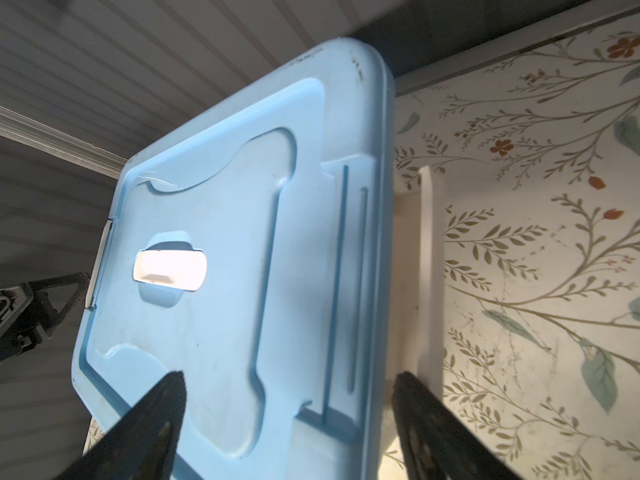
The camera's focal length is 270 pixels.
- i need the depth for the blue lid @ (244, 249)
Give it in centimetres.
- roughly 14.5 cm
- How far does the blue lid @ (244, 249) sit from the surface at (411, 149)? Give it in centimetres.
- roughly 22.8 cm
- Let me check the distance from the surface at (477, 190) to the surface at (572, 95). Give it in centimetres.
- roughly 9.1 cm
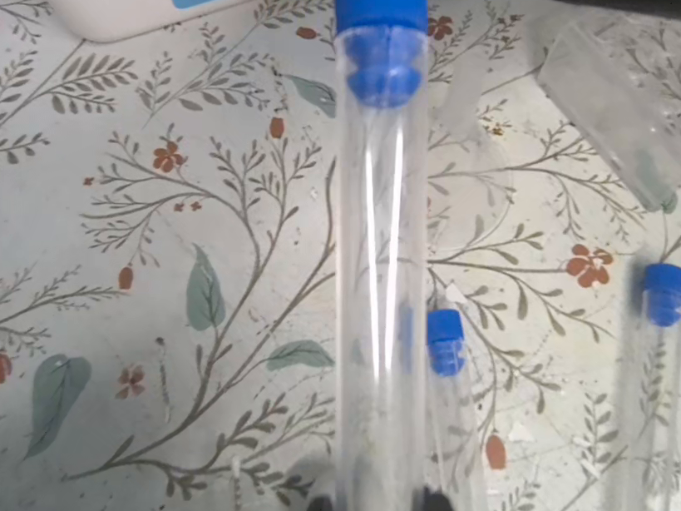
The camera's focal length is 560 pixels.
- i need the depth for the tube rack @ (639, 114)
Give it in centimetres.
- roughly 24.3 cm
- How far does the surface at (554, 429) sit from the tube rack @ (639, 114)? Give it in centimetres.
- roughly 13.8 cm
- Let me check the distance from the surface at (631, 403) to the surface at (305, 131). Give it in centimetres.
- roughly 16.6 cm
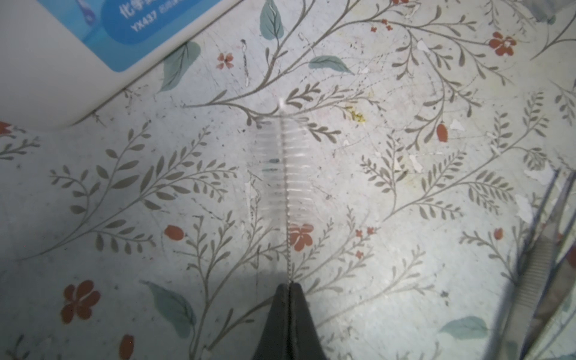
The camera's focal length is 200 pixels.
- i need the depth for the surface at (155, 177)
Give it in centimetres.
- roughly 10.4 cm
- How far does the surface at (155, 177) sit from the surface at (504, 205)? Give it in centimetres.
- roughly 19.3 cm
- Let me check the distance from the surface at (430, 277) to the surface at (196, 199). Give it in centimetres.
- roughly 12.7 cm
